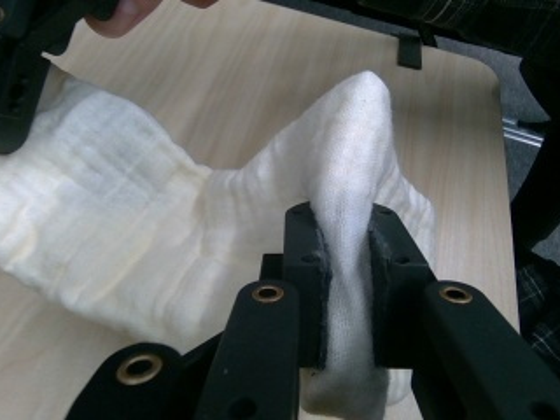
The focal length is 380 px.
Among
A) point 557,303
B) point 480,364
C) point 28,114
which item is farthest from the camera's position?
point 557,303

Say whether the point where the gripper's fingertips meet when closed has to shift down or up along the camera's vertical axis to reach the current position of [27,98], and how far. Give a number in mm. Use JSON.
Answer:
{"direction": "up", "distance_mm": 44}

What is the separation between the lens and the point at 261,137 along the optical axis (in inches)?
10.56

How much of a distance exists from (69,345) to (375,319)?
0.543 ft

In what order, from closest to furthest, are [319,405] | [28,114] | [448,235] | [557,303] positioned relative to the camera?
[319,405]
[28,114]
[448,235]
[557,303]

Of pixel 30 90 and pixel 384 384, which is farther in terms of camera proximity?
pixel 30 90

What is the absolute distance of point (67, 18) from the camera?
125 mm

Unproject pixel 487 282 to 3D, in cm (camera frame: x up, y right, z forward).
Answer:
(-4.5, 12.7, 22.4)

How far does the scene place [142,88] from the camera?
0.930 feet

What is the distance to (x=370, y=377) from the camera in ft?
0.277

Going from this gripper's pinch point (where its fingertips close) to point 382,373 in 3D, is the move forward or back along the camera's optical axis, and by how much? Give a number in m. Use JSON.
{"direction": "back", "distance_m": 0.028}

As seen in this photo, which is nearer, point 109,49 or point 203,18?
point 109,49

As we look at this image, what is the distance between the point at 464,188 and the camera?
261 millimetres

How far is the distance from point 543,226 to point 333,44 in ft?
1.100

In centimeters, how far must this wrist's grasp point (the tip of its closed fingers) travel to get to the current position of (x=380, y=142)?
3.2

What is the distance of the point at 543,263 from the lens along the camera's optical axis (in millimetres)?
315

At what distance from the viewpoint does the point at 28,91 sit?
13.1cm

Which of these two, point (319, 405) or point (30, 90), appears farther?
point (30, 90)

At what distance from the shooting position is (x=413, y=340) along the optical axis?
7.8 cm

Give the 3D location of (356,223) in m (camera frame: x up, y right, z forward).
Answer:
(-0.003, 0.020, 0.096)

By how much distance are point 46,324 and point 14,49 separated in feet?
0.426

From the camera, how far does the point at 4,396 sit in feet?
0.577

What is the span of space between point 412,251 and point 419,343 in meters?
0.019

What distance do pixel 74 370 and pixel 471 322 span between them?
185 millimetres

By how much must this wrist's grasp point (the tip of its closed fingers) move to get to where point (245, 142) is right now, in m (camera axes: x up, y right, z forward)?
(0.054, -0.040, 0.152)

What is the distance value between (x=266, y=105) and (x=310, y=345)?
230mm

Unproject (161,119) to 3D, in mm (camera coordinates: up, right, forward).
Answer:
(63, -81, 269)
